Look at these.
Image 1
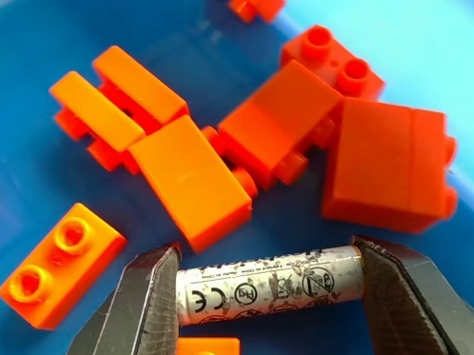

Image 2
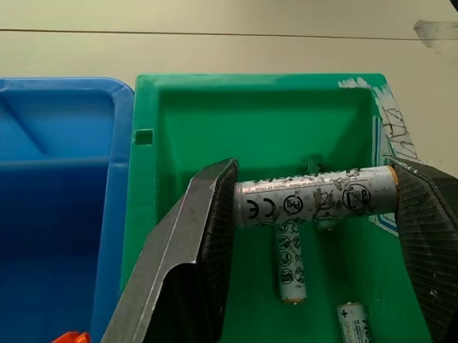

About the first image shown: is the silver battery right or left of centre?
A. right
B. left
A. right
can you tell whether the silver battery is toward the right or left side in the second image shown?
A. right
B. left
A. right
